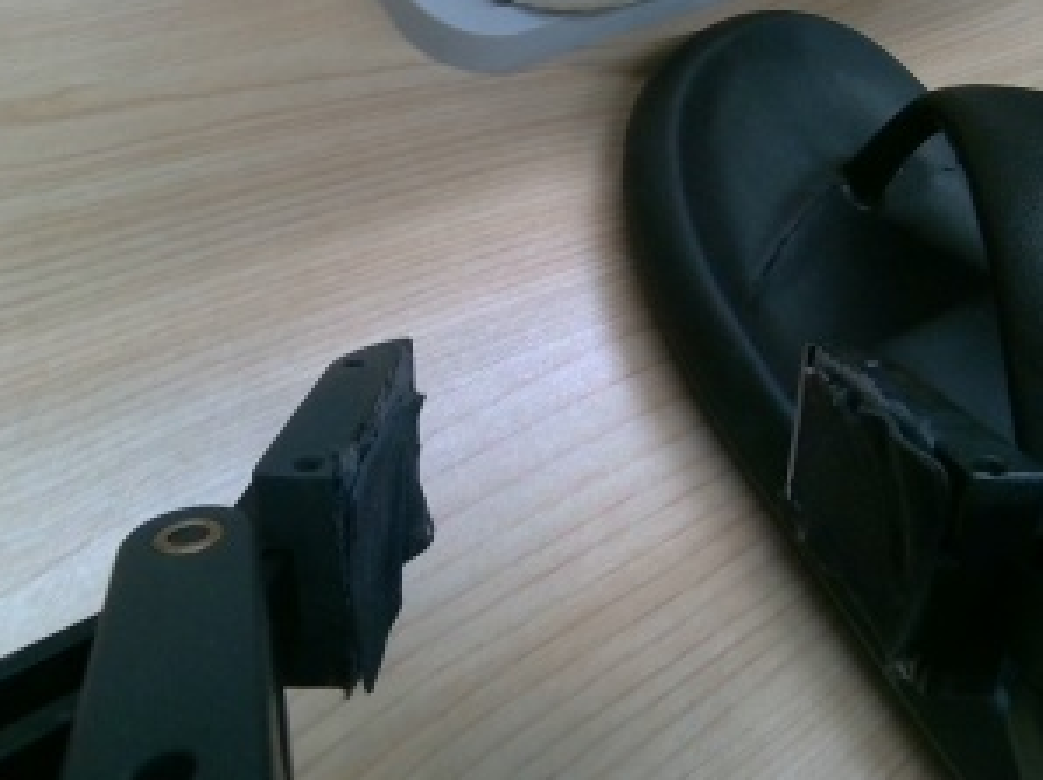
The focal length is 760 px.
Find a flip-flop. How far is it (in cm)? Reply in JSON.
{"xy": [894, 274], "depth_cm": 18.5}
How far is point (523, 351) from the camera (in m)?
0.168
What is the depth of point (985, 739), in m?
0.133
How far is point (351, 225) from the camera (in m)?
0.168
